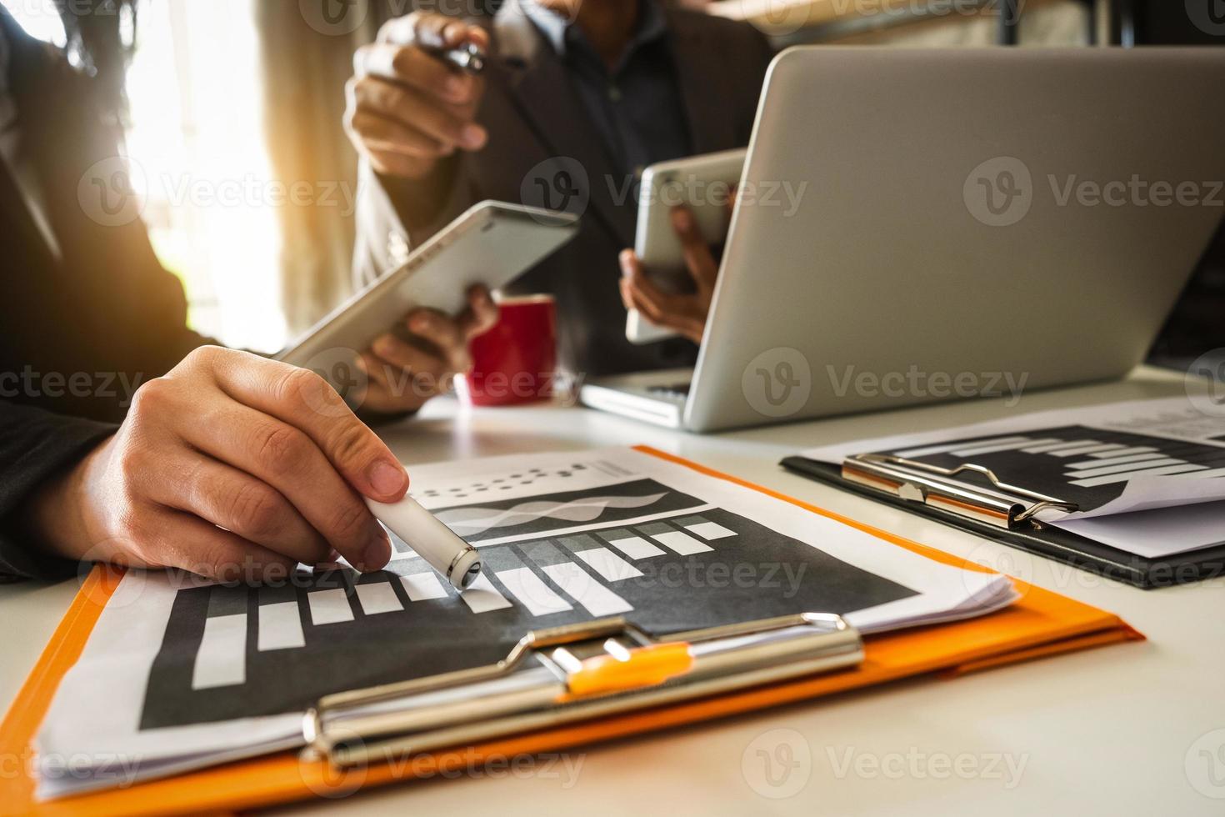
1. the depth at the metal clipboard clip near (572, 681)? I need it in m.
0.267 m
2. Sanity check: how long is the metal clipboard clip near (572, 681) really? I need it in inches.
4.7 in
